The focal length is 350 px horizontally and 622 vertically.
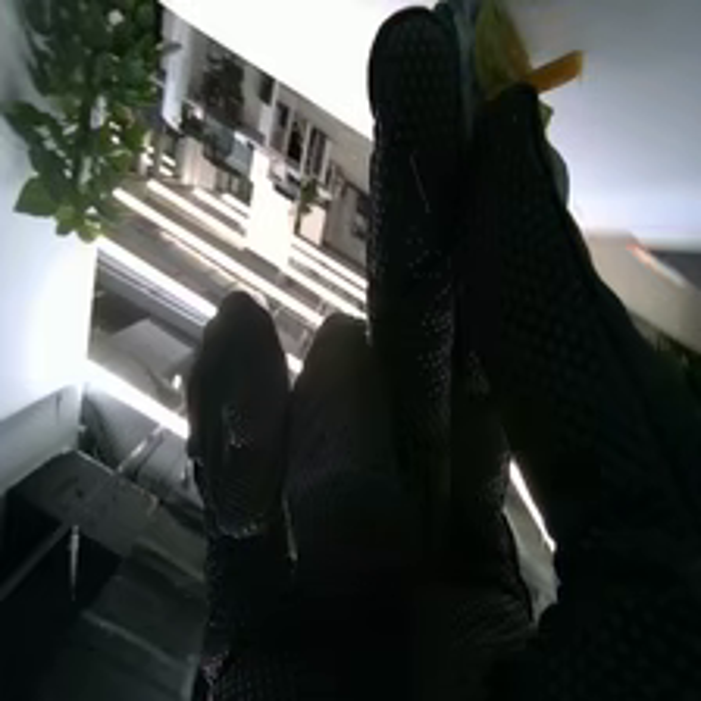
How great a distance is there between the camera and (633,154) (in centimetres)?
11.5

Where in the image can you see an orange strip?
(558, 70)

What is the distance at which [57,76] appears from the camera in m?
2.102

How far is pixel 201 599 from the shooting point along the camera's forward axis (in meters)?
2.513

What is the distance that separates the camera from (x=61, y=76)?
2106mm
